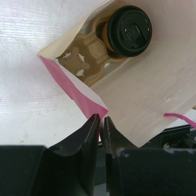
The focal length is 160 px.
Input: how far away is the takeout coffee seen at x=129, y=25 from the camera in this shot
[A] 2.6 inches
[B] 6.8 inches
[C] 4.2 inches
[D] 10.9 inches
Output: D
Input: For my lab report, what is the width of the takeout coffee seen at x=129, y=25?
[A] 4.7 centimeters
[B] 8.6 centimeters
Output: B
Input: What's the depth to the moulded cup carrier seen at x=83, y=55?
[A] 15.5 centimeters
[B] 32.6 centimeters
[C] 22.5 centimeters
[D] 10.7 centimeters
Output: B
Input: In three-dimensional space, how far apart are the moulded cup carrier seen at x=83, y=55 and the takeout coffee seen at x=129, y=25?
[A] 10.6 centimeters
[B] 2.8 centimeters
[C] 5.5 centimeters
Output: A
